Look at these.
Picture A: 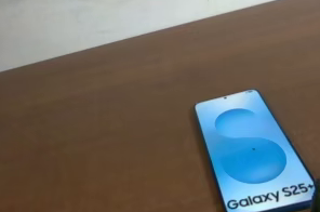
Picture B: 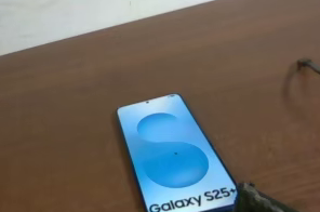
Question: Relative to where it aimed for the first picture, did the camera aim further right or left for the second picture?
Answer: right

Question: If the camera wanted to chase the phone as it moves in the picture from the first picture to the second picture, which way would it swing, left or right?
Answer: left

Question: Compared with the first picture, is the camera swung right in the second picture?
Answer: yes

